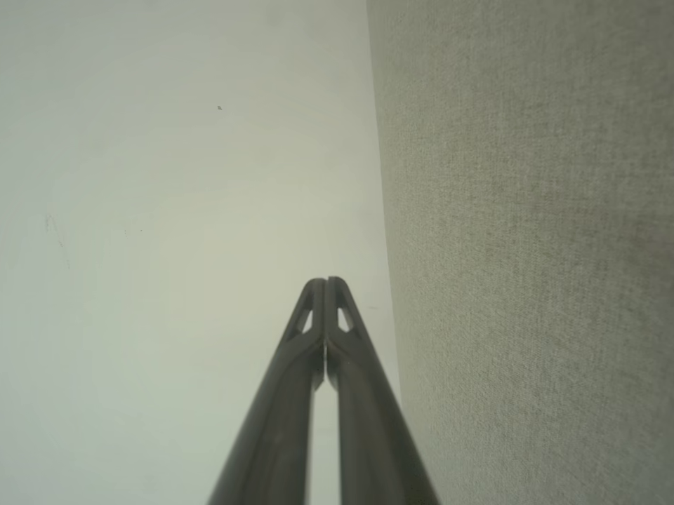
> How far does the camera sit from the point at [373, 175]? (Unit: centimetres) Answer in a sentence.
The point at [373, 175] lies at roughly 55.6 cm from the camera.
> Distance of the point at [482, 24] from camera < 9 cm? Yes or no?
no
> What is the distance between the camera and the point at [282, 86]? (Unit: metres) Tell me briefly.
The depth of the point at [282, 86] is 0.495 m.
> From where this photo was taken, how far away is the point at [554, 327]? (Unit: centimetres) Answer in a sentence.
The camera sees the point at [554, 327] at a depth of 14.8 cm.
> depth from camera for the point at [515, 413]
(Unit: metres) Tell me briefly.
The depth of the point at [515, 413] is 0.181 m.
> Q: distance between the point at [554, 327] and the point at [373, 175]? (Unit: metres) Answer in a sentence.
The segment joining the point at [554, 327] and the point at [373, 175] has a length of 0.439 m.
